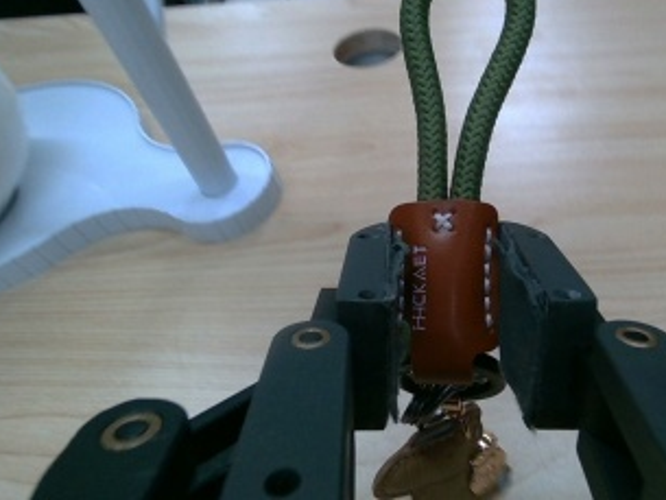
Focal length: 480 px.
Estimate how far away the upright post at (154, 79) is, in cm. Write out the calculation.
Actual span ≈ 2.0 cm
Edge pixels: (138, 90), (178, 64)
Apparent span = √((178 − 138)² + (90 − 64)²) = 48 px
Depth = focal length × actual span ÷ apparent span = 480 × 2.0 ÷ 48 = 20.0 cm
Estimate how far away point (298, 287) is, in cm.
21.9
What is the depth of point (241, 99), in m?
0.314
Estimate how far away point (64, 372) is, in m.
0.204
